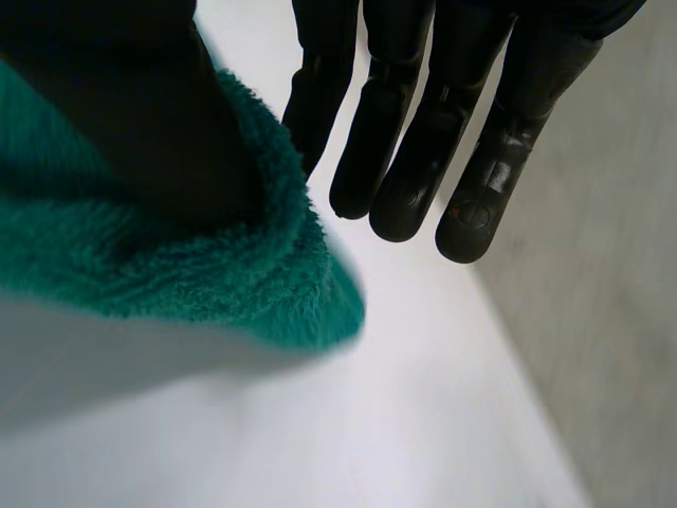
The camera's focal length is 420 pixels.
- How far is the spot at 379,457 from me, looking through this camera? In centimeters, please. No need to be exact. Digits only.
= 26
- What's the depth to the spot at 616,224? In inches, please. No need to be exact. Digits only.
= 21
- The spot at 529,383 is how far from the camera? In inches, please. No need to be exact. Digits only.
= 23
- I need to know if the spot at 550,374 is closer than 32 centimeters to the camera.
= Nope
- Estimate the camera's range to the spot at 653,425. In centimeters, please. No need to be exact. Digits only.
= 51
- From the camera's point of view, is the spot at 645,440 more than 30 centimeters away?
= Yep
